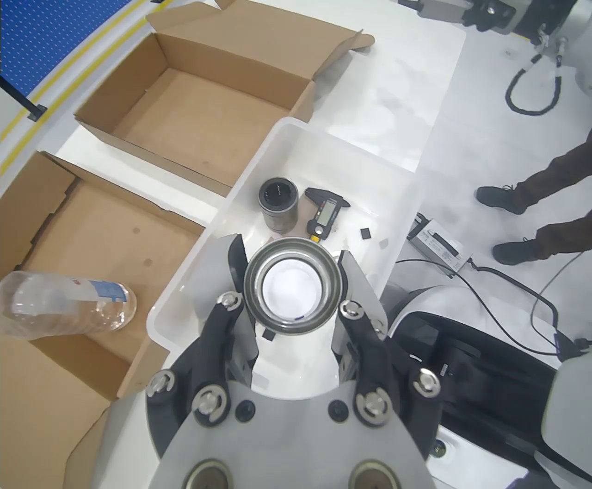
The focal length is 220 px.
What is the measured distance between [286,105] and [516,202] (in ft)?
4.163

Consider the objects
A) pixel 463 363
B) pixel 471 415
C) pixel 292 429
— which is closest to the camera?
pixel 292 429

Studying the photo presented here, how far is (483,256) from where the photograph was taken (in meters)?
1.036

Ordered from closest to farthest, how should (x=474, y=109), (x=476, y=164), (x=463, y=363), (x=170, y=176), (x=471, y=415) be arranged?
(x=170, y=176)
(x=471, y=415)
(x=463, y=363)
(x=476, y=164)
(x=474, y=109)

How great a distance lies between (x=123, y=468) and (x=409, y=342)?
0.793 m

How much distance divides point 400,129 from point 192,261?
1.333 ft

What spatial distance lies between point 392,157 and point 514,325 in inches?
27.23

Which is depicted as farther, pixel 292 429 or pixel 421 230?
pixel 421 230

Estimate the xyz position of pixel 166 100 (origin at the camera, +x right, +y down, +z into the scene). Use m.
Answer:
(-0.235, -0.289, 0.399)

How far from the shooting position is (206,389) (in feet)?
0.205

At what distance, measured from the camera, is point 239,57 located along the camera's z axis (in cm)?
34.4

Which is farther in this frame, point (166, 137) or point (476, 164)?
point (476, 164)

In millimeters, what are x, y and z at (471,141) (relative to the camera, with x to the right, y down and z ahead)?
(1026, -639, 1194)

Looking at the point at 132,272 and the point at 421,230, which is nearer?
the point at 132,272

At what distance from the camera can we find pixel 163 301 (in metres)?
0.223

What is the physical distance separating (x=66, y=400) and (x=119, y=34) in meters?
2.540

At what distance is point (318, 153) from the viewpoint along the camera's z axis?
0.300m

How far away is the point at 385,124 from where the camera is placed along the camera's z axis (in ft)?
1.268

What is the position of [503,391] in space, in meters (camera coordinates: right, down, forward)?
(0.630, 0.407, 0.595)

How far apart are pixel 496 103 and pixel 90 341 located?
6.992 feet

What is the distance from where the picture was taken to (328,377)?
28.9 cm

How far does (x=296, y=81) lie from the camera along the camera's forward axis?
33.8 centimetres

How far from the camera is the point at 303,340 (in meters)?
0.301
